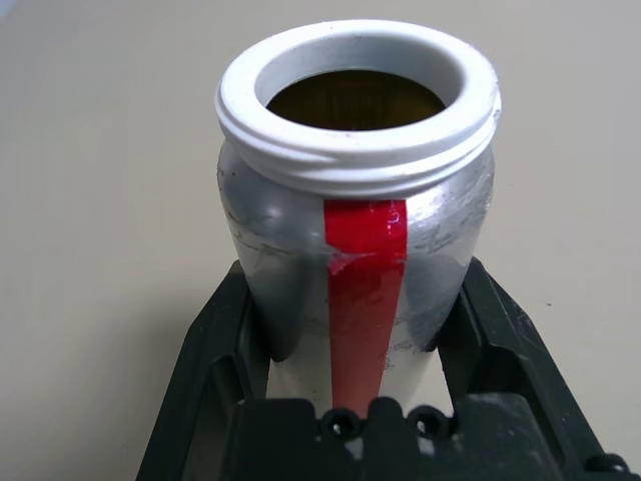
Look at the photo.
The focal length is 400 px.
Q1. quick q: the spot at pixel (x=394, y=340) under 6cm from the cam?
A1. no

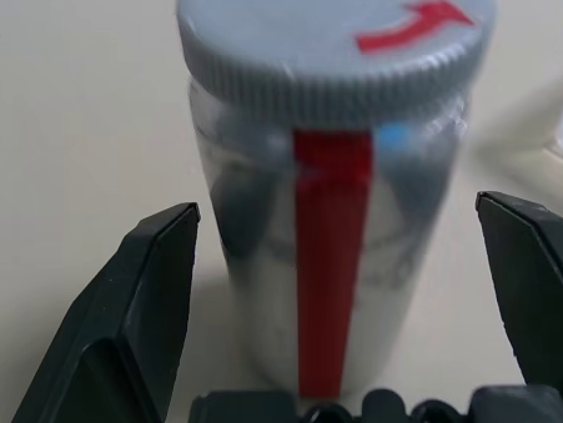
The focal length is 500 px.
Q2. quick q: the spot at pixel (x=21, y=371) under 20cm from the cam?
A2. yes

